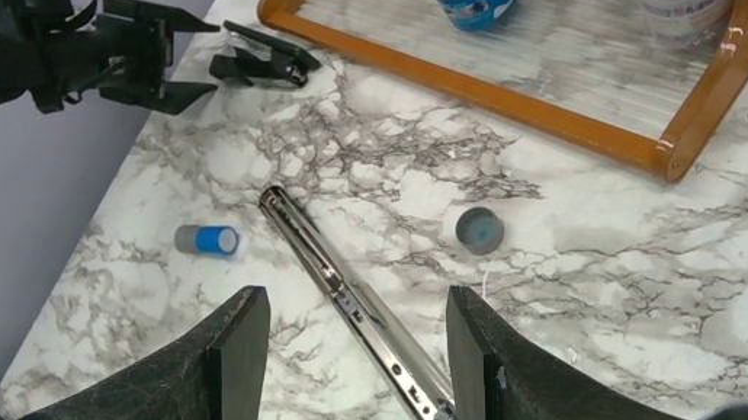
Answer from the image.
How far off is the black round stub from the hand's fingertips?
326 mm

